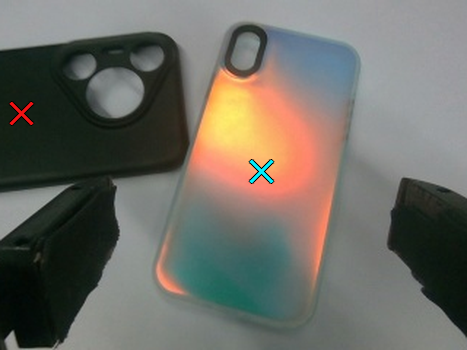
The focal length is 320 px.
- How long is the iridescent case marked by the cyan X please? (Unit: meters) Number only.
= 0.147
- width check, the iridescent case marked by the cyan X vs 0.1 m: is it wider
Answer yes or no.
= No
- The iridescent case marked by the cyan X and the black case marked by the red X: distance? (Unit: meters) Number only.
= 0.124
